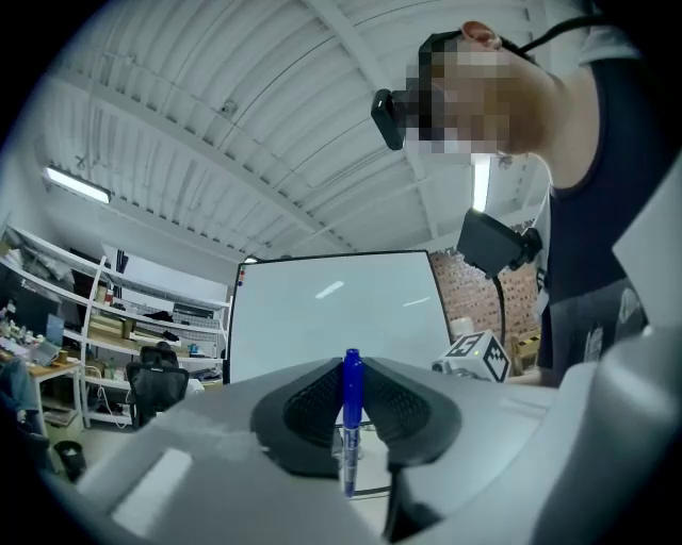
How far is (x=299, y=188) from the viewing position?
1664 mm

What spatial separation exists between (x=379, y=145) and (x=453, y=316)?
2.410m

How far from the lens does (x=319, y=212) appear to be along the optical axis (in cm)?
203.1

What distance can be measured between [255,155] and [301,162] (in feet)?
1.488

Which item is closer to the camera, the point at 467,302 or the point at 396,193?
the point at 396,193

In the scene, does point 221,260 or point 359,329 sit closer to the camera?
point 359,329

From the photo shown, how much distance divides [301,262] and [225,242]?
2.252 m

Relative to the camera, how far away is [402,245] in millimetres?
2952

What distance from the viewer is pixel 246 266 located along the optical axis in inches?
33.83

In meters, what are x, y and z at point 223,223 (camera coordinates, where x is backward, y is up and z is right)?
(-1.878, 0.731, -1.725)

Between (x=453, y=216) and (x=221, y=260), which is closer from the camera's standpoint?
(x=453, y=216)

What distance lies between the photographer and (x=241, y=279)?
0.826 meters

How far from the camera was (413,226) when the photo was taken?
8.038 ft

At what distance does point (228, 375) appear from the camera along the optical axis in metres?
0.614

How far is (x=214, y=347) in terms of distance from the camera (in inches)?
75.45

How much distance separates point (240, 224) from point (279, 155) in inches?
46.40

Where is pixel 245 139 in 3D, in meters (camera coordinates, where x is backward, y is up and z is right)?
(-1.047, 1.215, -0.902)

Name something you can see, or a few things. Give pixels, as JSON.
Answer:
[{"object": "blue marker", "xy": [351, 417]}]
